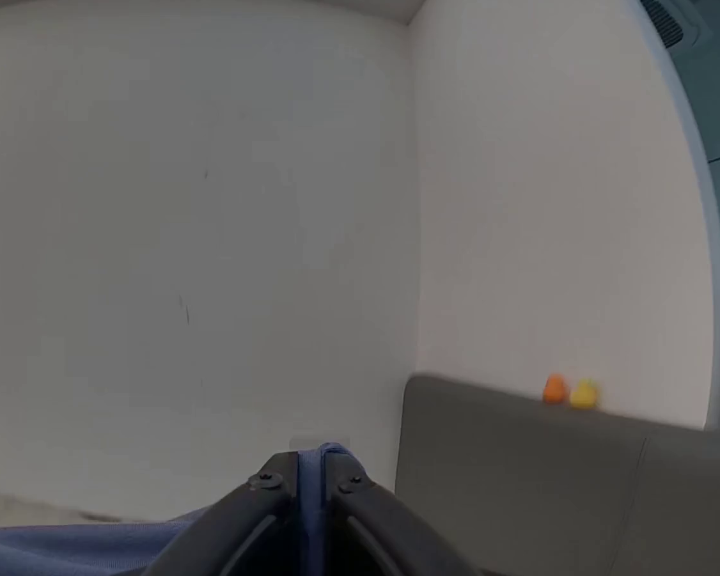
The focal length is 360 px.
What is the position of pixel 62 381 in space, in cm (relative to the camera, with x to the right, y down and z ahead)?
(-77.7, 24.2, 71.4)

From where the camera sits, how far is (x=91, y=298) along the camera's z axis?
2.528ft

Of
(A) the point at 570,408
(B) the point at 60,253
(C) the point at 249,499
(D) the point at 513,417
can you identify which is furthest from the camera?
(B) the point at 60,253

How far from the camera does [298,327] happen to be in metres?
0.96

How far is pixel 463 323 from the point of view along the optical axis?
2.873ft

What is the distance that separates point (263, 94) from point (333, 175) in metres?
0.34

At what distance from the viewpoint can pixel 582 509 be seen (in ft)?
1.30

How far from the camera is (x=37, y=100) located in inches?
28.84

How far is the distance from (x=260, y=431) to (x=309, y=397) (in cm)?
16.0

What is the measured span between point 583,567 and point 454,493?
0.36 m

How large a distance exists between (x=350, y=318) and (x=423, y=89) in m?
0.82

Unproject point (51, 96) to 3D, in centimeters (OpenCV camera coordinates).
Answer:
(-93.7, -62.8, 75.2)

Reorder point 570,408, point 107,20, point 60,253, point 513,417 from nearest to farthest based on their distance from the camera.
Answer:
point 570,408 < point 513,417 < point 60,253 < point 107,20

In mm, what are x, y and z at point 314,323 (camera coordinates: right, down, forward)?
(-123, 97, 974)

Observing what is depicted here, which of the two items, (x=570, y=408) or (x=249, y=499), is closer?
(x=249, y=499)

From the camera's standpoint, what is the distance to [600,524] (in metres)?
0.36

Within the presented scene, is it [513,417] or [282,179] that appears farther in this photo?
[282,179]

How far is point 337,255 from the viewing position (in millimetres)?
1019

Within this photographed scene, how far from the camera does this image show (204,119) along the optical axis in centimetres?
92.8

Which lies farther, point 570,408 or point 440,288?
point 440,288

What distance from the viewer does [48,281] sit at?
28.58 inches

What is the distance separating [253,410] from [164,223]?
1.826 ft

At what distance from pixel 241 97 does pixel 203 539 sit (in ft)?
3.81
